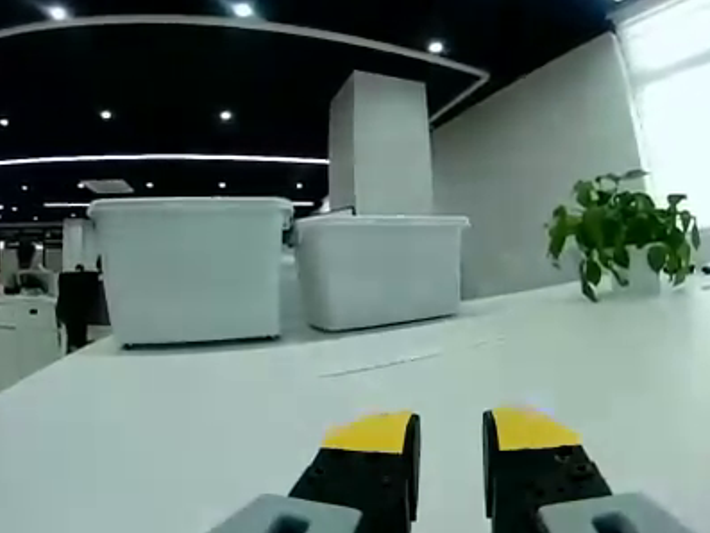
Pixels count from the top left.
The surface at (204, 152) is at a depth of 5.01 m.
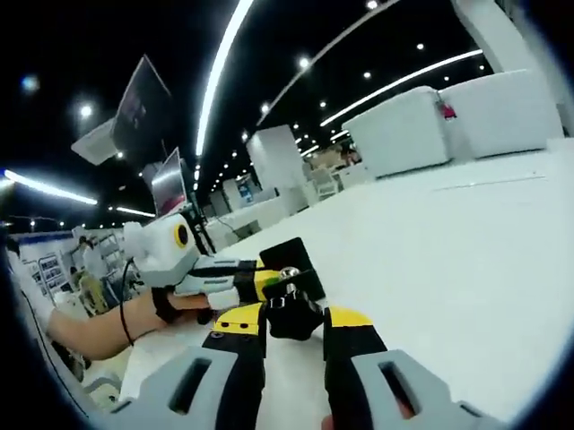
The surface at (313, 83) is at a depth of 3.55 m.
